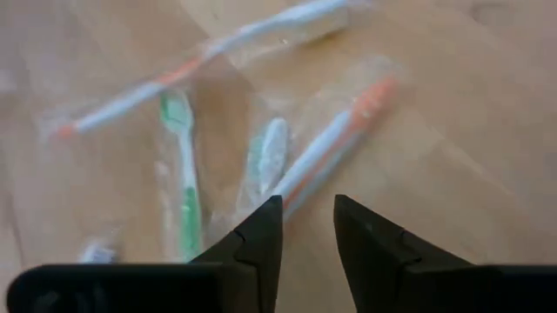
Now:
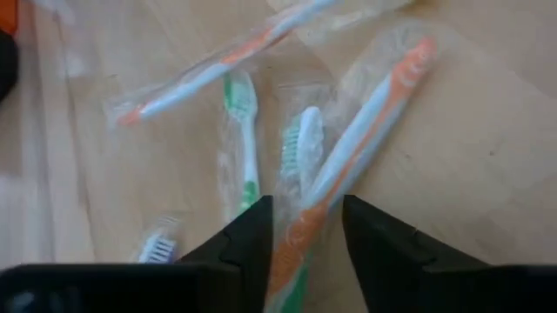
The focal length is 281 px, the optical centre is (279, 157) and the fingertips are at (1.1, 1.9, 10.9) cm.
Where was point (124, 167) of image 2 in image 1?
[56, 181]
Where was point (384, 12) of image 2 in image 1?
[297, 44]
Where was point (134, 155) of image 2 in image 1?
[68, 168]
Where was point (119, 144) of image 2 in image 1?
[50, 158]
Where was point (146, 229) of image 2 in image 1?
[82, 241]
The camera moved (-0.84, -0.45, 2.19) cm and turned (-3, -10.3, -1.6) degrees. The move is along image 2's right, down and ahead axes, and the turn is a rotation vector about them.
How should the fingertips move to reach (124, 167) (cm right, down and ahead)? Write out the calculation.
Same point in image 1: (56, 181)
Lens distortion: small
With the camera's turn undone = (56, 181) rotated by (3, 10.3, 1.6) degrees = (129, 159)
Disparity in y = 159 - 167 = -8 px, too small to triangulate
Depth by eye: about 19.9 cm
Right of the camera = (x - centre x) * depth / focal length = (124 - 279) * 19.9 / 281 = -11.0 cm
Down from the camera = (y - centre y) * depth / focal length = (167 - 157) * 19.9 / 281 = 0.7 cm
From the fingertips = (right, down, depth) - fingertips = (-11.0, 0.7, 19.9) - (1.1, 1.9, 10.9) = (-12.1, -1.2, 9.0) cm
Between the fingers? no
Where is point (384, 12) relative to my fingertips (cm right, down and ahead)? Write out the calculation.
Same point in image 1: (297, 44)
Lens distortion: small
With the camera's turn undone = (297, 44) rotated by (3, 10.3, 1.6) degrees = (354, 24)
Disparity in x = 354 - 384 = -30 px
Pixels from centre = 354 - 279 = 75 px
Depth = (focal length * move right - pixels from centre * move ahead) / disparity = (281 * (-0.84) - 75 * 2.19) / (-30) = (-236.04 - 164.25) / (-30) = -400.29 / (-30) = 13.3 cm
Right of the camera = (x - centre x) * depth / focal length = (384 - 279) * 13.3 / 281 = 5.0 cm
Down from the camera = (y - centre y) * depth / focal length = (12 - 157) * 13.3 / 281 = -6.9 cm
From the fingertips = (right, down, depth) - fingertips = (5.0, -6.9, 13.3) - (1.1, 1.9, 10.9) = (3.9, -8.8, 2.4) cm
Between the fingers? no
